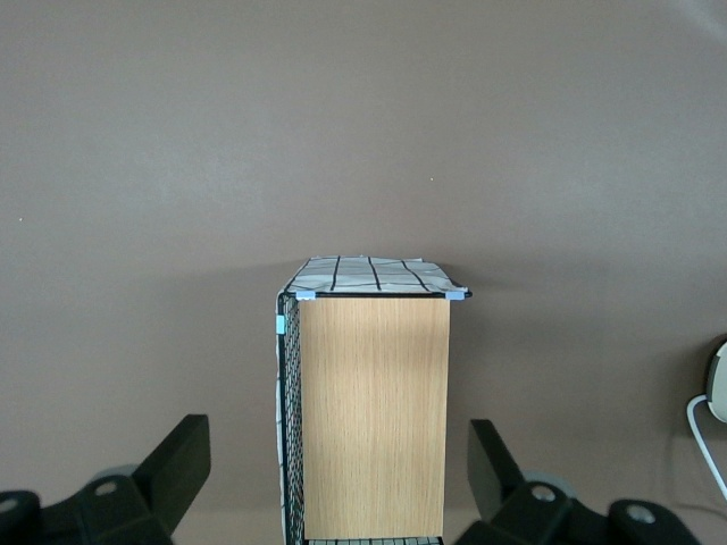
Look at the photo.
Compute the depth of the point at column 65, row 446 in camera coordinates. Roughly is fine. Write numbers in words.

fifty-eight centimetres

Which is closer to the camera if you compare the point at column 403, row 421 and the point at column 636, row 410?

the point at column 403, row 421

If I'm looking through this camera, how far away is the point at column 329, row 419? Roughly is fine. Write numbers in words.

thirty-nine centimetres

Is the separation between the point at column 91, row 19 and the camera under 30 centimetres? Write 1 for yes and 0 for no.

0

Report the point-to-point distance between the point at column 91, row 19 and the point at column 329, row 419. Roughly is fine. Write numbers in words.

fifty-three centimetres

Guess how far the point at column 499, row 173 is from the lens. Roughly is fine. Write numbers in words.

fifty-four centimetres

